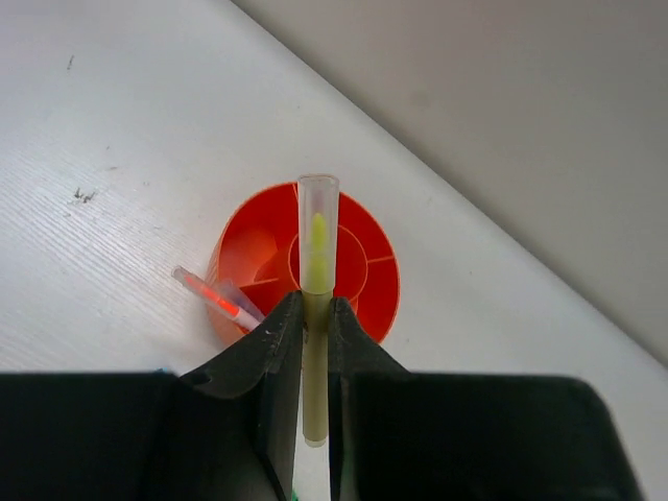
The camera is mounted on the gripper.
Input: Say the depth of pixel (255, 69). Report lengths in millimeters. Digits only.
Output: 456
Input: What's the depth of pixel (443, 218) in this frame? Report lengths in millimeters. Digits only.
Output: 512
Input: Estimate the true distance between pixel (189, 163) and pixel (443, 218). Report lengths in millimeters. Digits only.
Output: 306
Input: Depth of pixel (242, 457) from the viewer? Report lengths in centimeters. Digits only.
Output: 5.9
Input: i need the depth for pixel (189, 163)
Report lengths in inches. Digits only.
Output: 15.4
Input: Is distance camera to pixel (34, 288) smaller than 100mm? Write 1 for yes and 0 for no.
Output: 0
